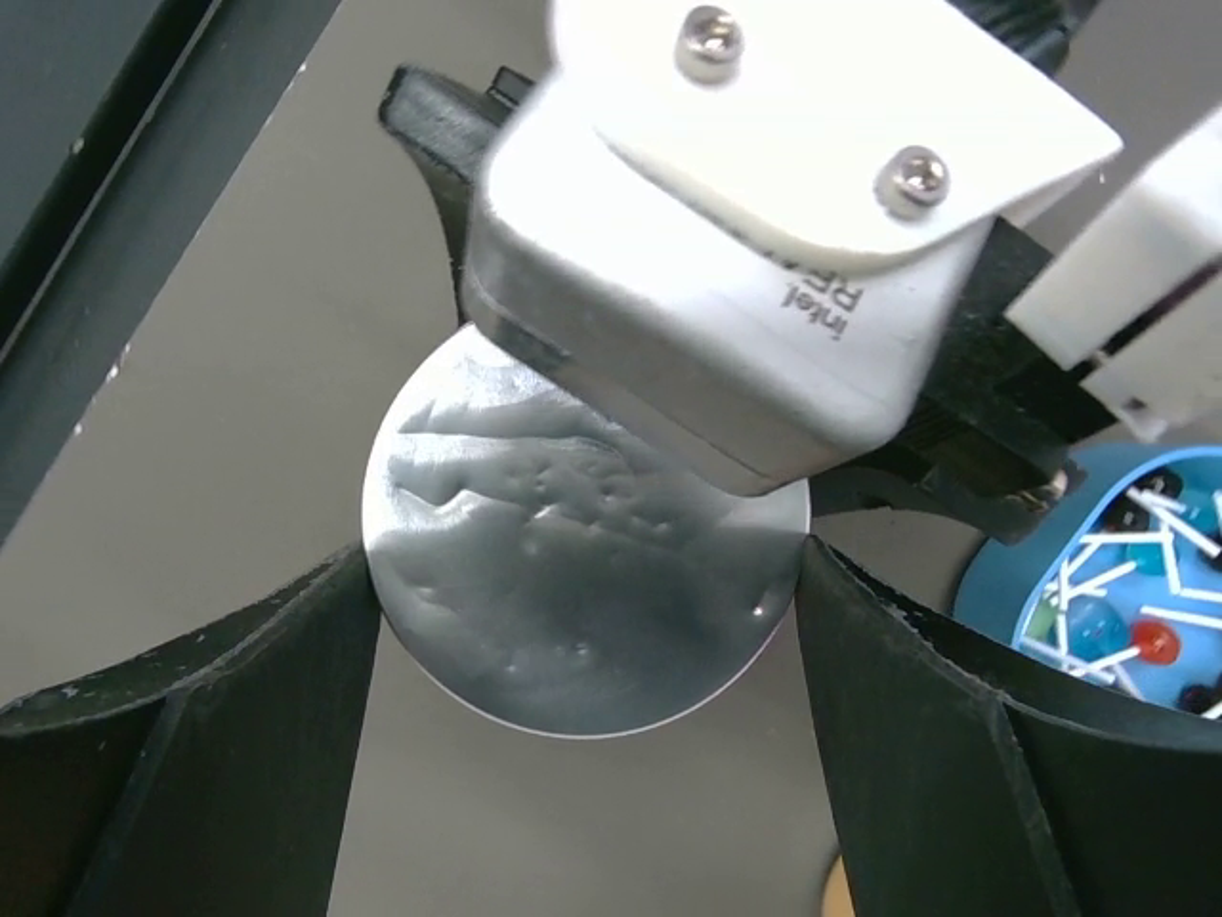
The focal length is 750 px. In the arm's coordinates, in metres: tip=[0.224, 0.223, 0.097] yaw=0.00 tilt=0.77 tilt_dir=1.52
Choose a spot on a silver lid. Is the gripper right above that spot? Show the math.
Silver lid: at (579, 587)
Going straight down, the gripper lands at: (592, 566)
Error right in the picture ≈ -0.003 m
Error up in the picture ≈ -0.001 m
Picture right, in the arm's axes = (cos(yaw), sin(yaw)) = (cos(0.00), sin(0.00)) = (1.000, 0.000)
Picture up, in the arm's axes = (-sin(yaw), cos(yaw)) = (0.000, 1.000)
Move = error right · picture right + error up · picture up = -0.003 · (1.000, 0.000) + (-0.001) · (0.000, 1.000) = (-0.003, -0.001) m
Target = tip + move = (0.224, 0.223) + (-0.003, -0.001) = (0.221, 0.222) m
Length of the move = √((-0.003)² + (-0.001)²) = 0.003 m
Lined up (within 0.02 m)? 0.003 < 0.02, so yes
